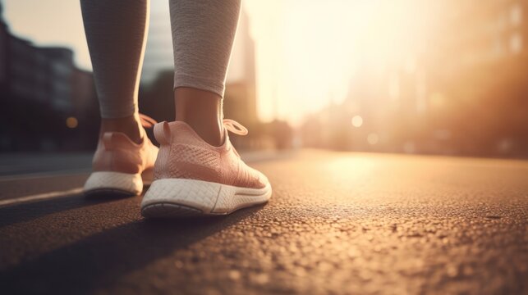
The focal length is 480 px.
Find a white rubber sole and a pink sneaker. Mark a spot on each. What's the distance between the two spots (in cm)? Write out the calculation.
White rubber sole: pixel (199, 198), depth ≈ 63.0 cm
Pink sneaker: pixel (200, 175), depth ≈ 66.7 cm
Gap across the image ≈ 2.8 cm
Depth gap = 66.7 - 63.0 = 3.7 cm
Distance = √(gap across the image² + depth gap²) = √(2.8² + 3.7²) = 4.6 cm
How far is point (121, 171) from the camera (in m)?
0.885
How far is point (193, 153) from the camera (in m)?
0.672
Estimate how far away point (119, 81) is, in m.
0.898
